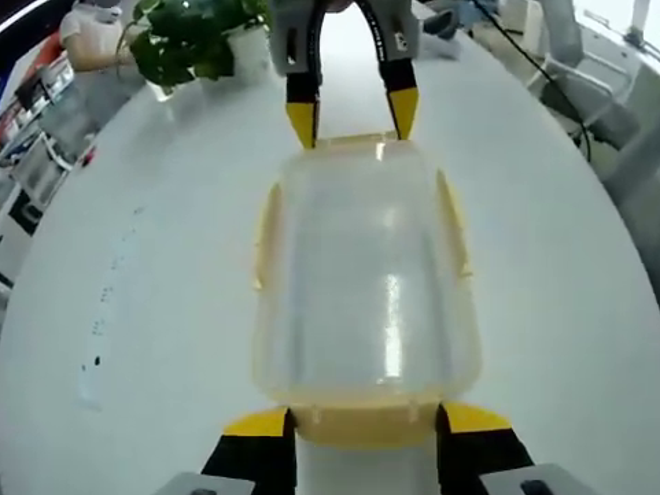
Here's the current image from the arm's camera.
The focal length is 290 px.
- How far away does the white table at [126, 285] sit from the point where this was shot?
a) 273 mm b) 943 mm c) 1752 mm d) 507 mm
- a
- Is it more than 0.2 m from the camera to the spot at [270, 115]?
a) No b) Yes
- b
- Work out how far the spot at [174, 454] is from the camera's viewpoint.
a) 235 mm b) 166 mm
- b
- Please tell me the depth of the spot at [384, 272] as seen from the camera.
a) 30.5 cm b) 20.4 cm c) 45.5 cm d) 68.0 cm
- b
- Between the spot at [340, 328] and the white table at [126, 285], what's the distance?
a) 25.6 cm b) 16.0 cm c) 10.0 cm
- a
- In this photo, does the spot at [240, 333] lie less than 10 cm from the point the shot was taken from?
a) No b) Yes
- a
